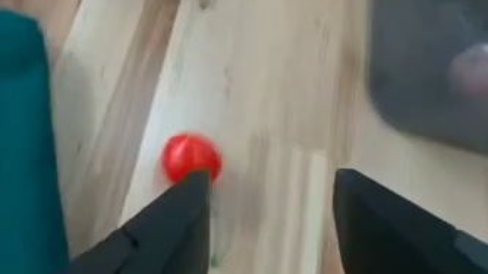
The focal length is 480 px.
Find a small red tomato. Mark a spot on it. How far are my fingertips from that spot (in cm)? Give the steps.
Where the fingertips would meet: at (281, 194), depth ≈ 11.0 cm
Small red tomato: at (192, 157), depth ≈ 19.2 cm
Forward = object depth - fingertip depth = 19.2 - 11.0 = 8.2 cm
Right of the fingertips ≈ -2.8 cm
Down from the fingertips ≈ 0.0 cm
Distance = √(forward² + right² + down²) = √(8.2² + (-2.8)² + 0.0²) = 8.7 cm
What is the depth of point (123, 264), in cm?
6.3
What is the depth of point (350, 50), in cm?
26.0
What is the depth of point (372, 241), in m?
0.084
